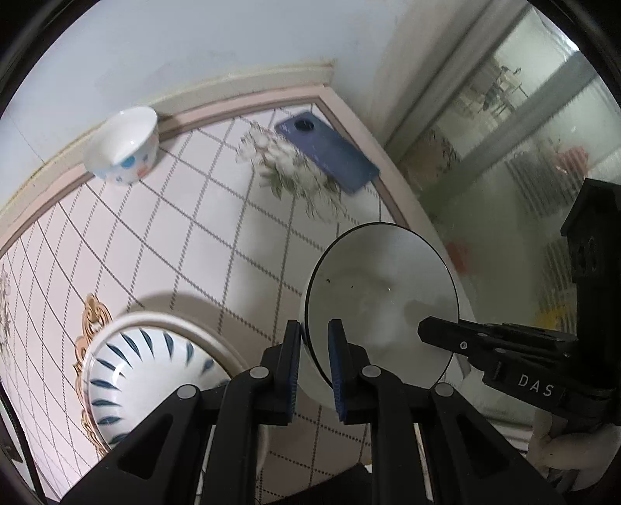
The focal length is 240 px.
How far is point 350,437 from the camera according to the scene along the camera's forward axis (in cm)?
21.5

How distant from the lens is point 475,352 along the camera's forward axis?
0.102 metres

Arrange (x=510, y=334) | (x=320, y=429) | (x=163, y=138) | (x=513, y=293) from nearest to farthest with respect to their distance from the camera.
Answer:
(x=510, y=334), (x=320, y=429), (x=163, y=138), (x=513, y=293)

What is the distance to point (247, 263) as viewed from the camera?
248mm

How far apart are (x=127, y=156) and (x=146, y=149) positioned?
0.090 feet

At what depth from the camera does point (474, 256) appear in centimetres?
37.5

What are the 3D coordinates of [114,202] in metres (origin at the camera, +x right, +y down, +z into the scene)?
(-0.266, -0.083, 0.230)

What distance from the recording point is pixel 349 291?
0.173m

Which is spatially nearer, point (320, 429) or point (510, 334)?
point (510, 334)

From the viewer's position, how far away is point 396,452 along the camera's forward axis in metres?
0.042

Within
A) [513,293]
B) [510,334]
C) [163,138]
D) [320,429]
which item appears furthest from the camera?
[513,293]

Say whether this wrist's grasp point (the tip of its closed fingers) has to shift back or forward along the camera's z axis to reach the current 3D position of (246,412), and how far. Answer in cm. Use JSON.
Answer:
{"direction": "back", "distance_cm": 7.4}

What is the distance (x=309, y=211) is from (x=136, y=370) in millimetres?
264

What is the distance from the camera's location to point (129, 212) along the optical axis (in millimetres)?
232

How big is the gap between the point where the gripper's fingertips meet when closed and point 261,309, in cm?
12.1

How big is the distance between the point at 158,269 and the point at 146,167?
5.41 inches

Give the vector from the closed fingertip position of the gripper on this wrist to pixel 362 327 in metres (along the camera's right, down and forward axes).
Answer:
(0.039, 0.013, 0.042)

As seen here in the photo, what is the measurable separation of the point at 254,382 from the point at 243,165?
276mm

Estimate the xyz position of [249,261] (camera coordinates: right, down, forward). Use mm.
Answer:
(-67, -3, 249)

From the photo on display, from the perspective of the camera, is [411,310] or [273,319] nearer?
[411,310]

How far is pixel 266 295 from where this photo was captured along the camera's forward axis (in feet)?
0.799

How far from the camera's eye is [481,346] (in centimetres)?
10.1

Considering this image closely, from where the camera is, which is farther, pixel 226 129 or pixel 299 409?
pixel 226 129

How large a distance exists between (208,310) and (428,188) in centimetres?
43.6

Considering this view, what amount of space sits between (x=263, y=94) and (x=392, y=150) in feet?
0.898

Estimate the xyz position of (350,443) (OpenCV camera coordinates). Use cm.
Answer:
(4.5, 20.6, 21.3)

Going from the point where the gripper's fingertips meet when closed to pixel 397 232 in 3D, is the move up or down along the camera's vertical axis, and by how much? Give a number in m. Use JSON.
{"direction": "up", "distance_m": 0.055}
